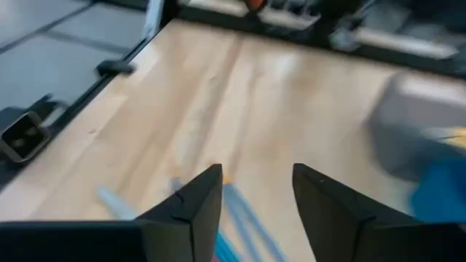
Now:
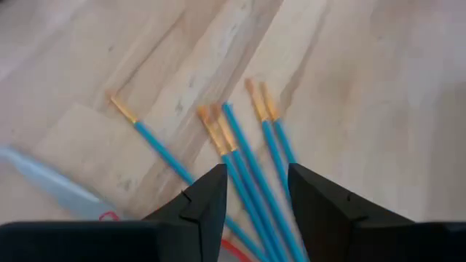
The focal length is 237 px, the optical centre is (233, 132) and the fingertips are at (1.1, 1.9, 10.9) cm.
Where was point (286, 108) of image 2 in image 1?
[234, 173]
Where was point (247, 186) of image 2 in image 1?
[221, 247]
